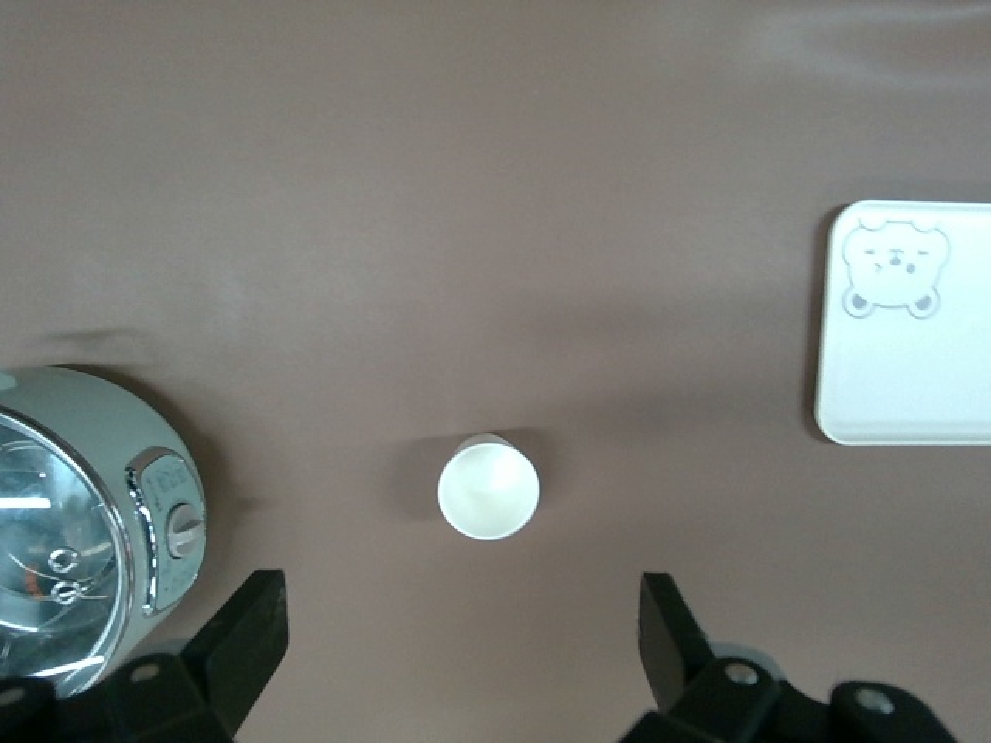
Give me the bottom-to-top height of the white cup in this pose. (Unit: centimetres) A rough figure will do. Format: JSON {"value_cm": 8}
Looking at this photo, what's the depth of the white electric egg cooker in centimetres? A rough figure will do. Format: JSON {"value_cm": 40}
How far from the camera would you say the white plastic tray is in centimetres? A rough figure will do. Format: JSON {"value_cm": 55}
